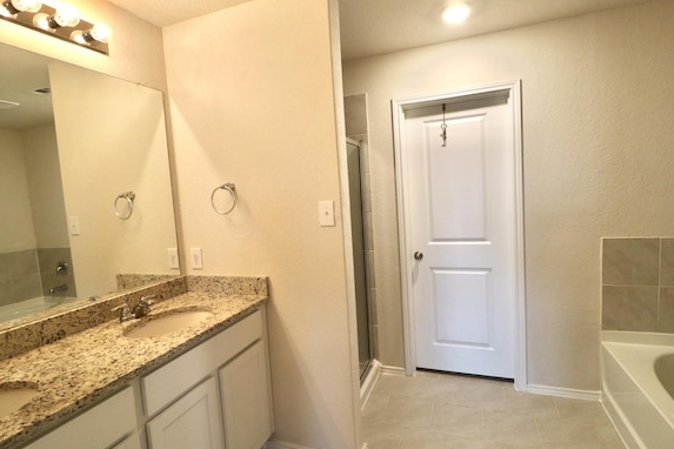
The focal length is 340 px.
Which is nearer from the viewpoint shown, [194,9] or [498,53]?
[194,9]

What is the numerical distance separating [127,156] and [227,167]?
52cm

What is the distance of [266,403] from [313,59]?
171 centimetres

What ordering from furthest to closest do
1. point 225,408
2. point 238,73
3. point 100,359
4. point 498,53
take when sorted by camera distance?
point 498,53, point 238,73, point 225,408, point 100,359

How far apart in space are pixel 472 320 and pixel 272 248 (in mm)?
1598

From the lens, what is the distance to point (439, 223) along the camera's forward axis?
2.47m

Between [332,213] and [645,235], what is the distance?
1.83 meters

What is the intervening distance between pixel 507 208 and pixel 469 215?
237mm

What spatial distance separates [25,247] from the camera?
1.35 m

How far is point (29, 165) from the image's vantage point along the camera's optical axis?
1.37 meters

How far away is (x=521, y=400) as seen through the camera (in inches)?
87.1

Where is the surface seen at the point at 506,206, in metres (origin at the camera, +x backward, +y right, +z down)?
(-2.29, 1.12, -0.12)

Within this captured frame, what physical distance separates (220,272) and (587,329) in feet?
7.36

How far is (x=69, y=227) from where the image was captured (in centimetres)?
150

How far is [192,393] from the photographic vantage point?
131cm

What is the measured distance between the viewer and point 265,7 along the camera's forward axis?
165 centimetres

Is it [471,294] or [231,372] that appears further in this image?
[471,294]

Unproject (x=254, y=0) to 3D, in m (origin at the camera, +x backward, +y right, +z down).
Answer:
(-1.66, -0.40, -1.09)

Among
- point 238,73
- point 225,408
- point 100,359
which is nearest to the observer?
point 100,359

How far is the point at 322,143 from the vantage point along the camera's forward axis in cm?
161

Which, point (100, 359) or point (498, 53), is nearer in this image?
point (100, 359)

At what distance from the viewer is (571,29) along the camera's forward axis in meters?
2.02

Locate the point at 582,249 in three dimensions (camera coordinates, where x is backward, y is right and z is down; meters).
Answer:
(-2.10, 1.49, 0.15)
